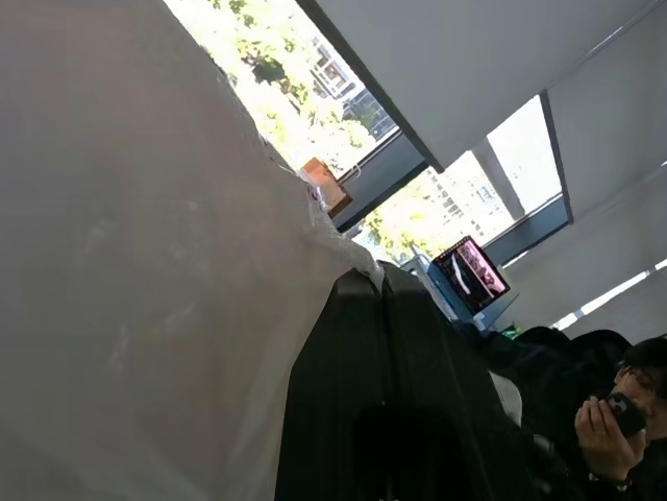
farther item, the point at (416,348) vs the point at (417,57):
The point at (417,57)
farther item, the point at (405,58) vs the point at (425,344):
The point at (405,58)
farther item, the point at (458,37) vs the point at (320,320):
The point at (458,37)
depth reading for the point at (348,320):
2.8 inches
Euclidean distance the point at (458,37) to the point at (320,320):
37.4 inches
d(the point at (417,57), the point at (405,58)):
1.1 inches
